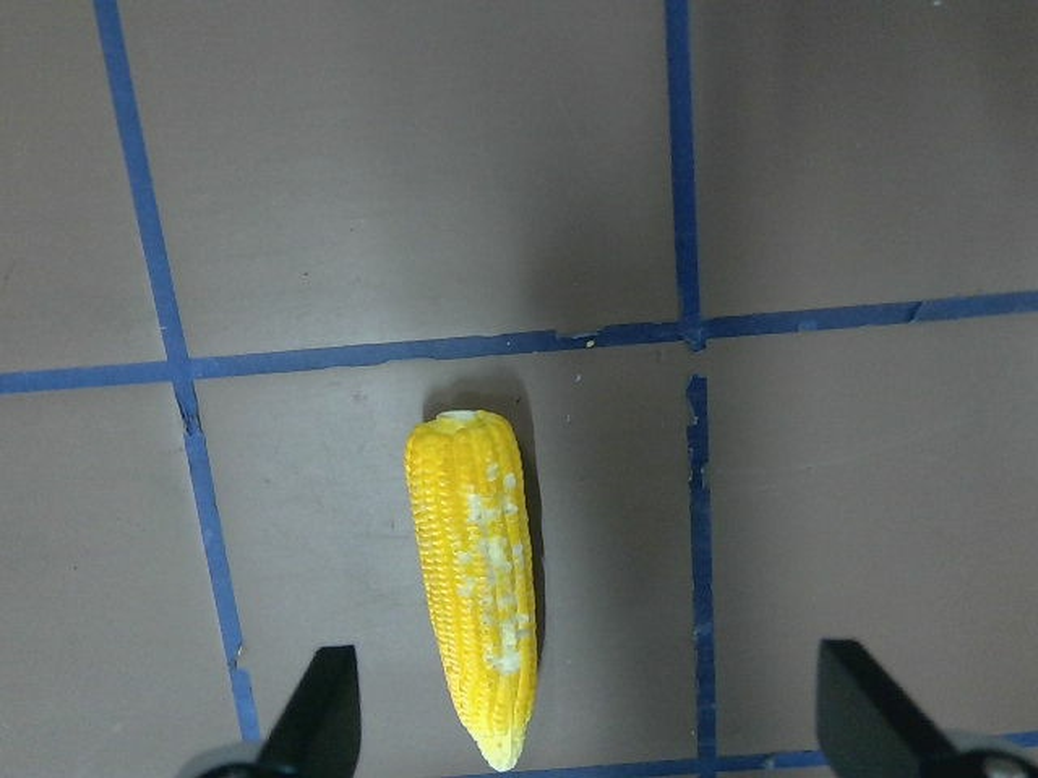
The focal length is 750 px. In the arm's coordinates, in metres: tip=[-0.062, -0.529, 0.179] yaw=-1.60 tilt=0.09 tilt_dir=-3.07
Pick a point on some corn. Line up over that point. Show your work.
Corn: at (463, 462)
Spot straight below the gripper: (547, 425)
Offset right in the image ≈ -0.038 m
Offset up in the image ≈ -0.004 m
Image right, in the arm's axes = (cos(yaw), sin(yaw)) = (cos(-1.60), sin(-1.60)) = (-0.029, -1.000)
Image up, in the arm's axes = (-sin(yaw), cos(yaw)) = (1.000, -0.029)
Move = offset right × image right + offset up × image up = -0.038 × (-0.029, -1.000) + (-0.004) × (1.000, -0.029) = (-0.003, 0.038) m
New position = tip + move = (-0.062, -0.529) + (-0.003, 0.038) = (-0.065, -0.491) m
Length of the move = √((-0.003)² + 0.038²) = 0.038 m
Already lined up (within 0.02 m)? 0.038 ≥ 0.02, so no
